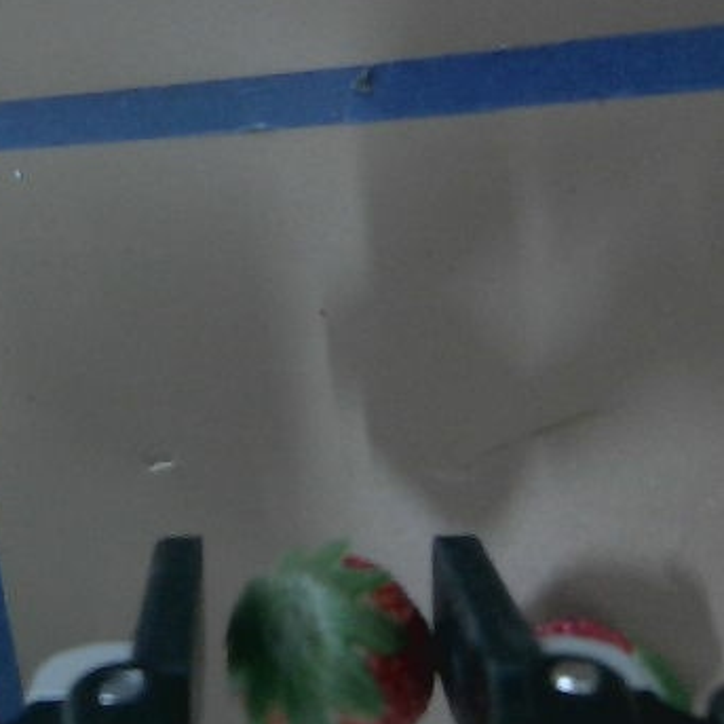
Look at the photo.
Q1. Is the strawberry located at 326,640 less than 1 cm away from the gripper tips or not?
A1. Nope.

